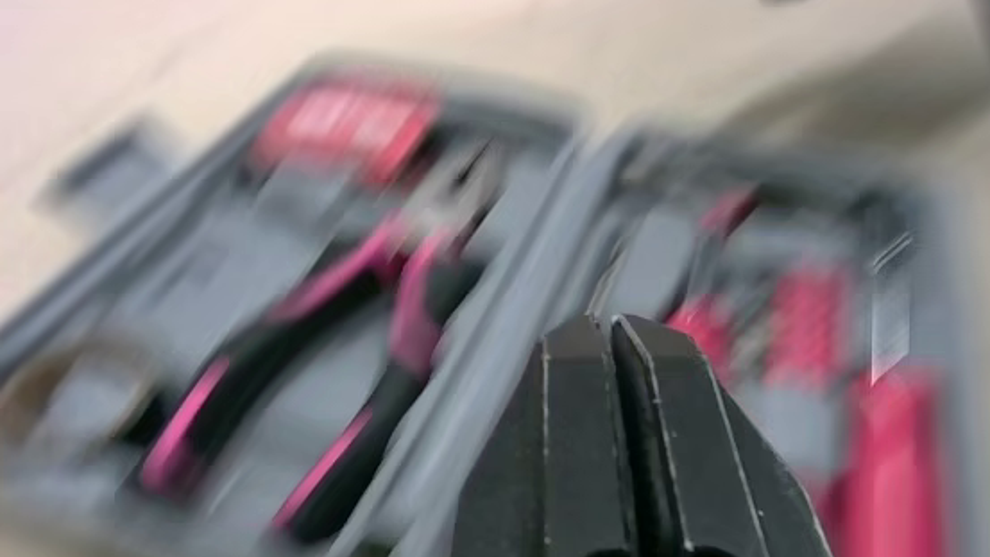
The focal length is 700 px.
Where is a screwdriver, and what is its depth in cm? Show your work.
Position in the image: (892, 491)
Edges: (848, 470), (941, 466)
Size in the image = √((941 - 848)² + (470 - 466)²) = 93 px
Real size ≈ 2.3 cm
Depth = focal length × real size / size in the image = 700 × 2.3 / 93 = 17.3 cm
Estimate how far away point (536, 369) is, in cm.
7.4
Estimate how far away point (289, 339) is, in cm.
20.0
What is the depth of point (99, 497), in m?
0.166
